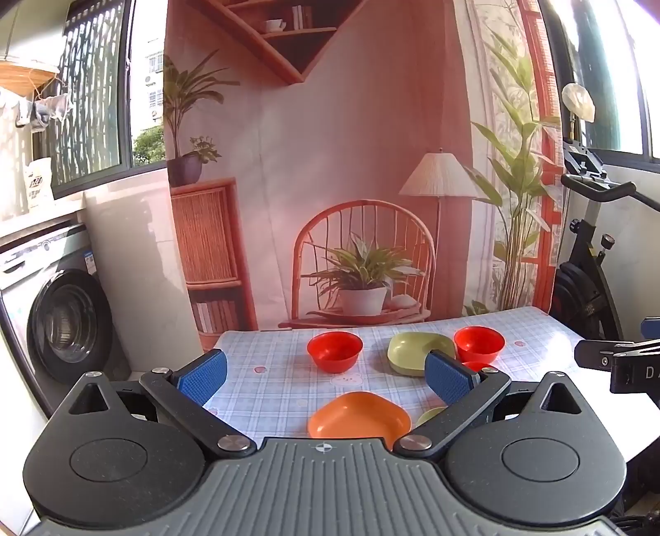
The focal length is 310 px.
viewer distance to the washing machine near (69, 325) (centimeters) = 105
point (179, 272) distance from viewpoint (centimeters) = 125
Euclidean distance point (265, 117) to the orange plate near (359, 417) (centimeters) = 73
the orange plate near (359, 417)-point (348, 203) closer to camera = orange plate near (359, 417)
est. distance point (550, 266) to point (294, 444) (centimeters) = 114
